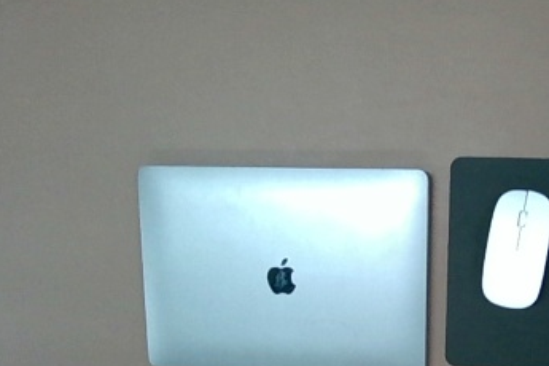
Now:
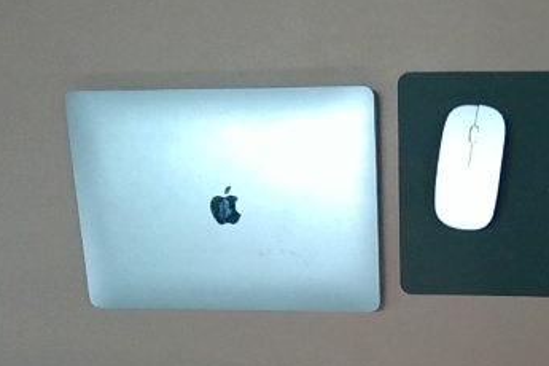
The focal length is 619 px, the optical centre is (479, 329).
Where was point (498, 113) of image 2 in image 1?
[547, 199]
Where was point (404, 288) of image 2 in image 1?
[449, 361]
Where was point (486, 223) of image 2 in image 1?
[531, 302]
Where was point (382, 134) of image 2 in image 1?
[434, 214]
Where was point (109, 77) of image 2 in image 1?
[179, 153]
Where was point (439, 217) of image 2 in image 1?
[486, 295]
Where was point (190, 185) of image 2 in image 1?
[249, 256]
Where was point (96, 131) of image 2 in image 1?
[164, 202]
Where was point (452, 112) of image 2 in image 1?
[502, 196]
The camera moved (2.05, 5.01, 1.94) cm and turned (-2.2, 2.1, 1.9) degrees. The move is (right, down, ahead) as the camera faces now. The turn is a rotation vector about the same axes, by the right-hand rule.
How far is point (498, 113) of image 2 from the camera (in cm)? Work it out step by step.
Match in image 1: (547, 199)
Lens distortion: small
Corrected for the turn = (547, 199) rotated by (2.2, -2.1, -1.9) degrees = (520, 173)
Parallax in y = 173 - 113 = 60 px
Pixels from centre = 173 - 329 = -156 px
Depth = (focal length * move down - pixels from centre * move ahead) / parallax = (619 * 5.01 - (-156) * 1.94) / 60 = (3101.19 - (-302.64)) / 60 = 3403.83 / 60 = 56.7 cm
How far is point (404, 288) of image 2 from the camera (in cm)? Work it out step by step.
Match in image 1: (449, 361)
Lens distortion: small
Corrected for the turn = (449, 361) rotated by (2.2, -2.1, -1.9) degrees = (427, 339)
Parallax in y = 339 - 288 = 51 px
Pixels from centre = 339 - 329 = 10 px
Depth = (focal length * move down - pixels from centre * move ahead) / parallax = (619 * 5.01 - 10 * 1.94) / 51 = (3101.19 - 19.4) / 51 = 3081.79 / 51 = 60.4 cm
